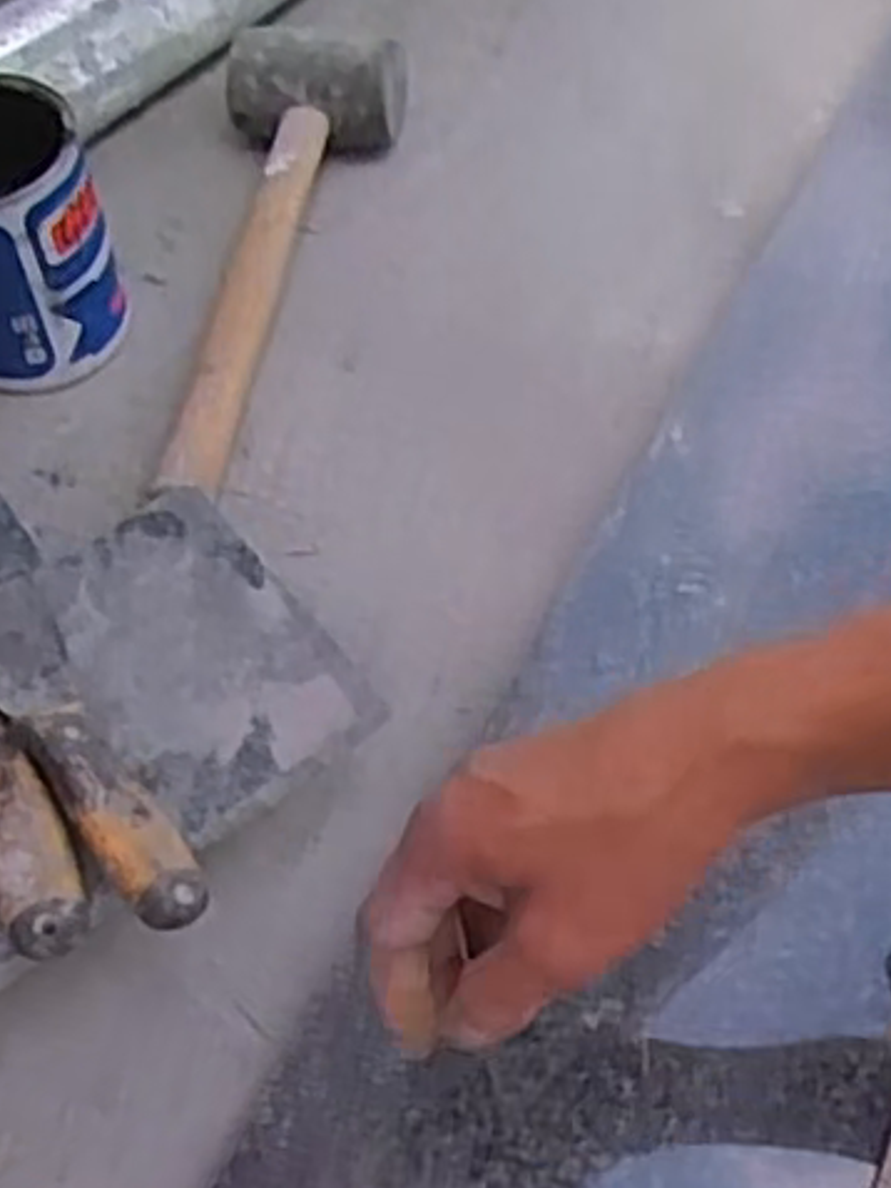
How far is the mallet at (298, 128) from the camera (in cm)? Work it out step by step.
Endpoints: (295, 28), (214, 497)
Real span ≈ 25.8 cm
Apparent span = sqrt((295 - 214)^2 + (497 - 28)^2) = 476 px
Focal length ≈ 1460 px
Distance from the camera = focal length * real span / apparent span = 1460 * 25.8 / 476 = 79.1 cm
